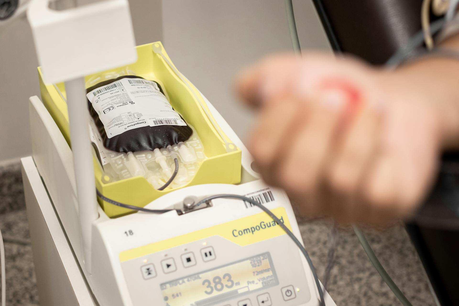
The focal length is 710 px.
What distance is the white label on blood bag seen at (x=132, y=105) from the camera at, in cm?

Somewhere near 81.1 centimeters.

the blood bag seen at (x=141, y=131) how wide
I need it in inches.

I'd say 4.7 inches.

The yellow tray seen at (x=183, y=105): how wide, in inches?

roughly 6.7 inches

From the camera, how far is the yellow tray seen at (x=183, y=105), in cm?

86.2 centimeters from the camera.

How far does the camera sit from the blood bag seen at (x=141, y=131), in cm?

I'd estimate 79.1 centimeters.

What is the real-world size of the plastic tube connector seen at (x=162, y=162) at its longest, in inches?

Around 1.4 inches long.

